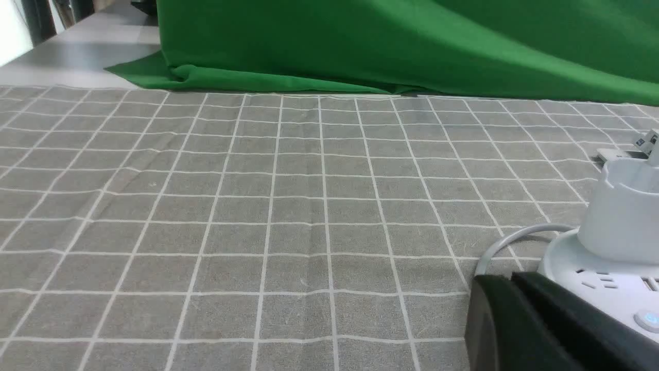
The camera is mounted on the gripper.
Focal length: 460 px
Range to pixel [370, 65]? About 0.582 m from the camera.
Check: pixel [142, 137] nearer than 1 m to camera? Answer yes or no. Yes.
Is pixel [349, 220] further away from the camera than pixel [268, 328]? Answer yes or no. Yes.
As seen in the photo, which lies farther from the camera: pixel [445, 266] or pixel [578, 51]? The more distant is pixel [578, 51].
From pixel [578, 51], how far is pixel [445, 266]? I'd say 0.428 m.
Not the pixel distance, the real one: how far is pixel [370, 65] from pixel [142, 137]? Roughly 0.283 m.
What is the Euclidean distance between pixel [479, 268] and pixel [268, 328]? About 0.156 m.
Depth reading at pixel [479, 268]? Approximately 0.338 m.
